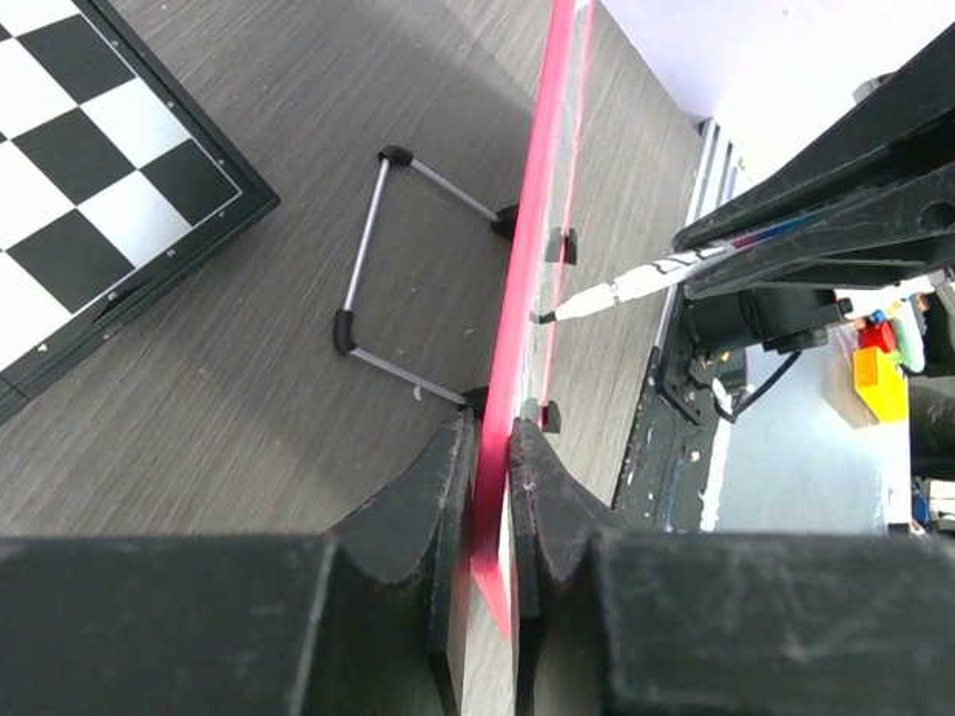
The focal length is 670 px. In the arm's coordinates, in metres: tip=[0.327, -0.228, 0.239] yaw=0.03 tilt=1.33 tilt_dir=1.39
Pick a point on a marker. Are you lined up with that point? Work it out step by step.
Marker: at (631, 284)
Where the gripper would land if lowered straight down: (181, 522)
Offset right in the image ≈ 0.077 m
Offset up in the image ≈ 0.068 m
Image right, in the arm's axes = (cos(yaw), sin(yaw)) = (cos(0.03), sin(0.03)) = (1.000, 0.030)
Image up, in the arm's axes = (-sin(yaw), cos(yaw)) = (-0.030, 1.000)
Move = offset right · image right + offset up · image up = 0.077 · (1.000, 0.030) + 0.068 · (-0.030, 1.000) = (0.075, 0.070) m
Goal = tip + move = (0.327, -0.228) + (0.075, 0.070) = (0.402, -0.158) m
Distance to move = √(0.075² + 0.070²) = 0.103 m
Lined up (within 0.02 m)? 0.103 ≥ 0.02, so no
